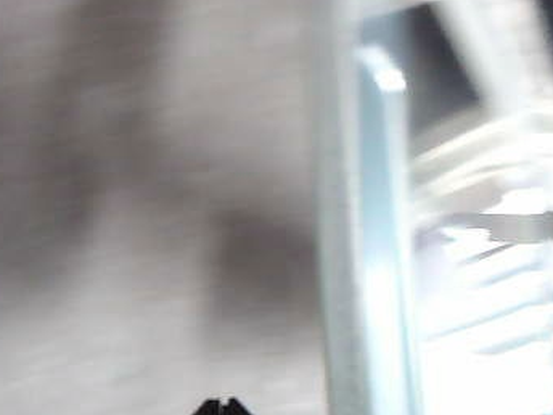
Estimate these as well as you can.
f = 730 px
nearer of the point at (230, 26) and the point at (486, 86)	the point at (230, 26)
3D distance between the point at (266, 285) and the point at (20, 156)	118 millimetres
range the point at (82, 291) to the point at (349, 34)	83 millimetres
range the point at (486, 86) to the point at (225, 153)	107 millimetres
